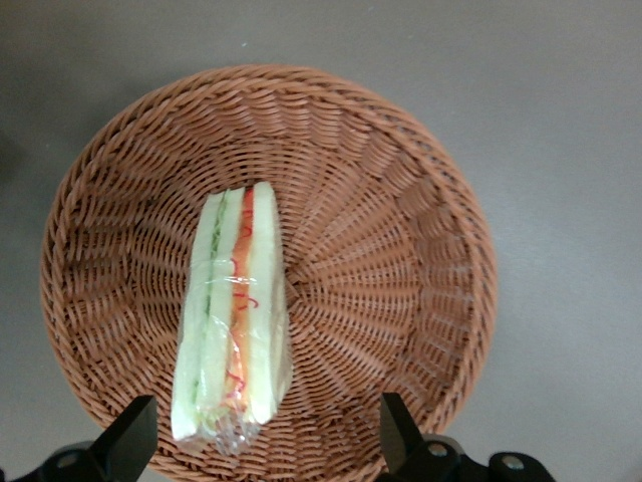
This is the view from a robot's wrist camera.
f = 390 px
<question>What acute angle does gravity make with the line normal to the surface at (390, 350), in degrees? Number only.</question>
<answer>12</answer>
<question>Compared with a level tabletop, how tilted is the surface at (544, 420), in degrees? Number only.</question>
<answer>0</answer>
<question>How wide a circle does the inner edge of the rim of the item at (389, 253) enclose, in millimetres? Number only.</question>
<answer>263</answer>
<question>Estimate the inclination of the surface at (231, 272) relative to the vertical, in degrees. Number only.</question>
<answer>48</answer>
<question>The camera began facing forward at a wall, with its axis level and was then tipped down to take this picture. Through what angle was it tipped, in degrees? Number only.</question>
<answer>80</answer>
